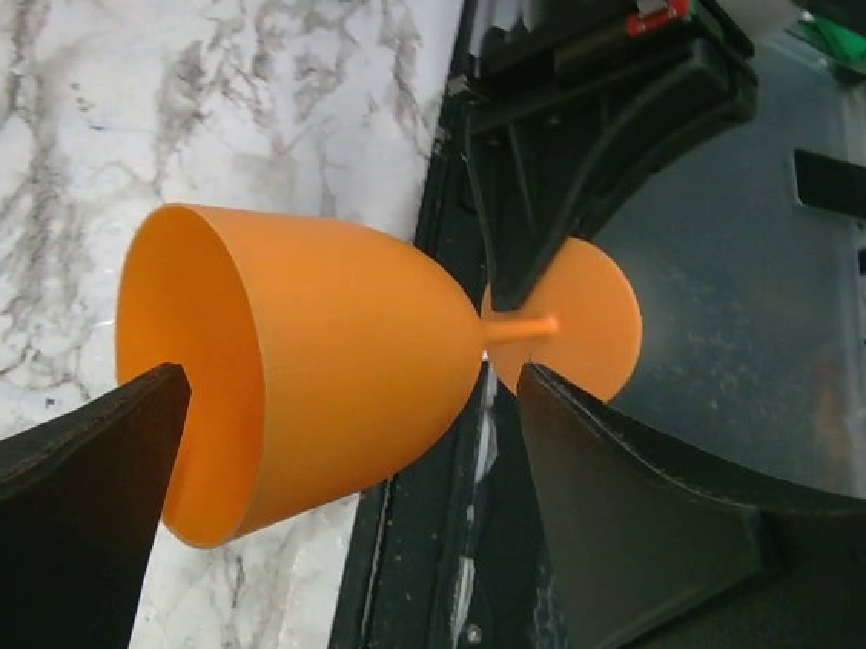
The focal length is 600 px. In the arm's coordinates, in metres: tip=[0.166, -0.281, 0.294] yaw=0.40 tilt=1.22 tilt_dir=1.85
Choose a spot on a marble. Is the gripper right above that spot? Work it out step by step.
Marble: pixel (140, 68)
Going straight down, the gripper lands at: (352, 378)
Gap right in the picture ≈ -0.095 m
Gap up in the picture ≈ 0.282 m
Picture right, in the arm's axes = (cos(yaw), sin(yaw)) = (cos(0.40), sin(0.40)) = (0.921, 0.389)
Picture up, in the arm's axes = (-sin(yaw), cos(yaw)) = (-0.389, 0.921)
Move = gap right × picture right + gap up × picture up = -0.095 × (0.921, 0.389) + 0.282 × (-0.389, 0.921) = (-0.197, 0.223) m
New position = tip + move = (0.166, -0.281) + (-0.197, 0.223) = (-0.031, -0.058) m
Length of the move = √((-0.197)² + 0.223²) = 0.298 m
Lined up (within 0.02 m)? 0.298 ≥ 0.02, so no
